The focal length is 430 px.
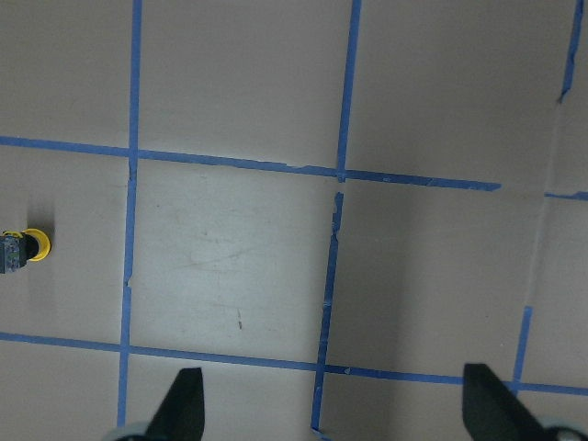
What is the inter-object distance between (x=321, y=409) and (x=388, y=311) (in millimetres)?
150

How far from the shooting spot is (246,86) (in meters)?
0.480

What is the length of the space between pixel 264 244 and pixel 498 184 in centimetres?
28.1

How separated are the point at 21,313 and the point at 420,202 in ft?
1.637

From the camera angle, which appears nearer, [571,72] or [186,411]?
[186,411]

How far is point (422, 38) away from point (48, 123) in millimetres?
433

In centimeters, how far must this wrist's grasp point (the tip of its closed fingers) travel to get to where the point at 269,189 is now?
35.1

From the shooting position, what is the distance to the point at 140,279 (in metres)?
0.512

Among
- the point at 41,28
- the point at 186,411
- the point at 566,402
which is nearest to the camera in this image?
the point at 186,411

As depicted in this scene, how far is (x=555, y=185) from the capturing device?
492 millimetres

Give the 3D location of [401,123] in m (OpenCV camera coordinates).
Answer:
(0.119, -0.112, 0.484)

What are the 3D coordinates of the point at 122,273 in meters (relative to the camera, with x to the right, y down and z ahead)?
(-0.208, 0.061, 0.511)

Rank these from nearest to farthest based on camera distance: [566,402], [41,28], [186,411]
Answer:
[186,411], [41,28], [566,402]

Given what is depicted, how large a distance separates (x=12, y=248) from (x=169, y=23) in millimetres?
295

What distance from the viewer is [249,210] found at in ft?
1.637

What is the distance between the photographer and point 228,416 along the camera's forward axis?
53.5 cm

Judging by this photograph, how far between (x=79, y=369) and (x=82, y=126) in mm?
297

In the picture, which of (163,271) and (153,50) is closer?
(153,50)

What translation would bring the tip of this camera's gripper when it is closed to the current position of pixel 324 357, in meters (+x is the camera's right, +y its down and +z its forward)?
(0.022, 0.109, 0.363)

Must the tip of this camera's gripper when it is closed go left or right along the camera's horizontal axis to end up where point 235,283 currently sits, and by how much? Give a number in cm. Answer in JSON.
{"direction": "left", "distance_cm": 8.6}

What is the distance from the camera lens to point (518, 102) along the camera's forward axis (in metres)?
0.479

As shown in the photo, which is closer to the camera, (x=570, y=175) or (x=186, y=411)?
(x=186, y=411)

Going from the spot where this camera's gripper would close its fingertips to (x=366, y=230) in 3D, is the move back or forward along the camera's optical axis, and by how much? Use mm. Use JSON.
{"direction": "forward", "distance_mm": 341}

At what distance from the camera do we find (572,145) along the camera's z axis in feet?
1.593

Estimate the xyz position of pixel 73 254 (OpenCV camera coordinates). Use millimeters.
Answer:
(-267, 38, 508)

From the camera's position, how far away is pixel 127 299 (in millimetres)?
515

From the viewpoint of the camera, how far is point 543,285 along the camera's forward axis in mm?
509
